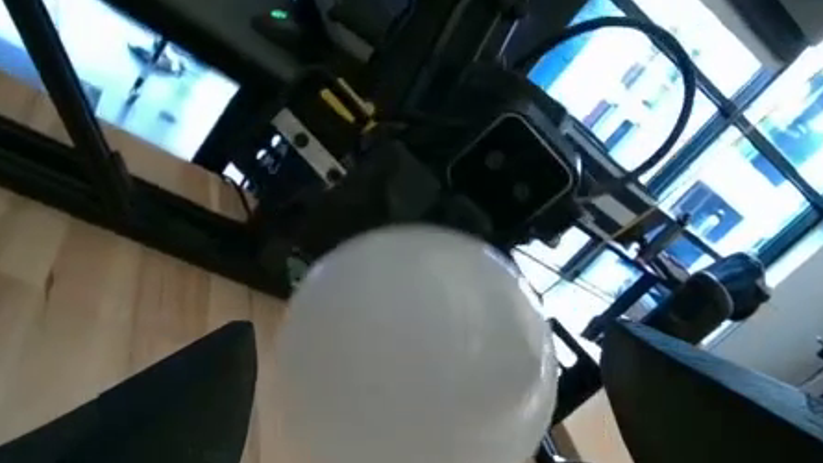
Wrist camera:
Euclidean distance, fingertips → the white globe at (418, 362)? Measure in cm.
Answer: 0.5 cm
